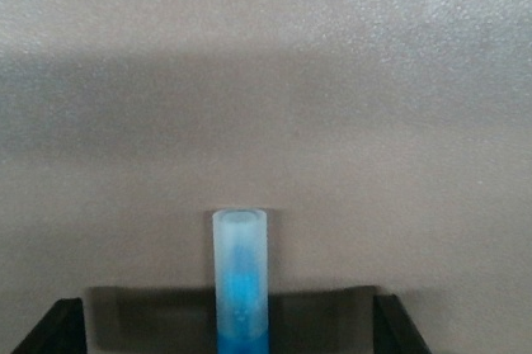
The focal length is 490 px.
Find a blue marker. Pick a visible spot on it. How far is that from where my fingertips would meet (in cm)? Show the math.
Where the fingertips would meet: pixel (229, 305), depth ~ 16.4 cm
Blue marker: pixel (240, 302), depth ~ 13.8 cm
Ahead = object depth - fingertip depth = 13.8 - 16.4 = -2.6 cm
Right of the fingertips ~ 0.5 cm
Down from the fingertips ~ -1.0 cm
Straight-line distance = sqrt(ahead**2 + right**2 + down**2) = sqrt((-2.6)**2 + 0.5**2 + (-1.0)**2) = 2.8 cm
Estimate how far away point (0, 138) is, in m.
0.14
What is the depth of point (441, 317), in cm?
14.7
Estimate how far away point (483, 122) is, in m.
0.14
